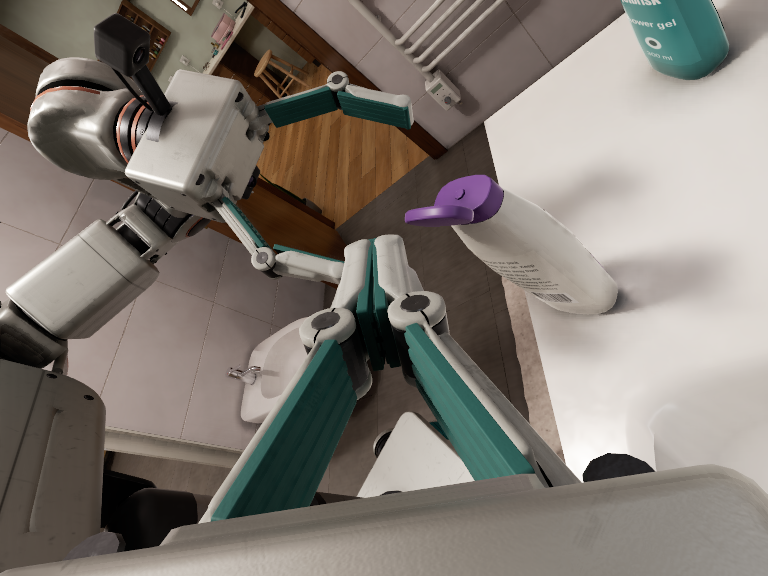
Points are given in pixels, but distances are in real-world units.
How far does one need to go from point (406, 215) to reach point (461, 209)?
40 millimetres

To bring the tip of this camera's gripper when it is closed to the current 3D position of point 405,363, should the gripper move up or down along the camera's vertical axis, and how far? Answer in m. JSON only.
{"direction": "down", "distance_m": 0.026}

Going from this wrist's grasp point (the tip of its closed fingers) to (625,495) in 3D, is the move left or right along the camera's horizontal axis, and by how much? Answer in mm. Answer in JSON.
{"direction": "right", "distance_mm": 28}

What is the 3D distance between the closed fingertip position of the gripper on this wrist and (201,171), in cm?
20.7

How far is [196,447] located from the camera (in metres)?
1.651

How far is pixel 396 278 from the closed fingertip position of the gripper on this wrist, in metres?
0.030

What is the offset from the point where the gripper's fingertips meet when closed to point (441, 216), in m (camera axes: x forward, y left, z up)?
(0.075, -0.035, 0.038)

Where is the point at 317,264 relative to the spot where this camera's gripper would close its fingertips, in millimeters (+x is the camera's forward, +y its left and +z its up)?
(119, 43, 12)

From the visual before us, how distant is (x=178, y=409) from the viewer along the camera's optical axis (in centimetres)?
162.9

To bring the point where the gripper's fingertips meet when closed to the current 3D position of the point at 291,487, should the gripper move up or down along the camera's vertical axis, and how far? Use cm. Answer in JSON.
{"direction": "down", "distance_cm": 4.8}

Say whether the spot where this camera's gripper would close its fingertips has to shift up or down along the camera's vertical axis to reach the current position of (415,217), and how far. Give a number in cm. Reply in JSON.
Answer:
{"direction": "up", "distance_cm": 4.0}

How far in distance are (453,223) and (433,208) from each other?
2.2 centimetres

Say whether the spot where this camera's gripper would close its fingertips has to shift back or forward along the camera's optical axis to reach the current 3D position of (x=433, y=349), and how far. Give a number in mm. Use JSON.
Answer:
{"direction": "back", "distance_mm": 67}

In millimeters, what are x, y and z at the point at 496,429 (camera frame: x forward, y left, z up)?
(80, -21, -27)

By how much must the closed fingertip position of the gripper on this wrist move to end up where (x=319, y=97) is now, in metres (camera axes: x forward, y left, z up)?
(0.162, 0.048, 0.145)

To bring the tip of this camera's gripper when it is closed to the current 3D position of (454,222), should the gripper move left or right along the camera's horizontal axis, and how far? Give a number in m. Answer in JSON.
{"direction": "right", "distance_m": 0.045}

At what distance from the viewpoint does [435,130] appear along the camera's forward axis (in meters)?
2.014

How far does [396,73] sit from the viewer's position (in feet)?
5.849

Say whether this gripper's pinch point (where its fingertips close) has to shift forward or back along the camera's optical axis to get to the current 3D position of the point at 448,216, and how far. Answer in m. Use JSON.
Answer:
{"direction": "forward", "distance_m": 0.074}

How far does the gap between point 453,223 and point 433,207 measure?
0.072ft
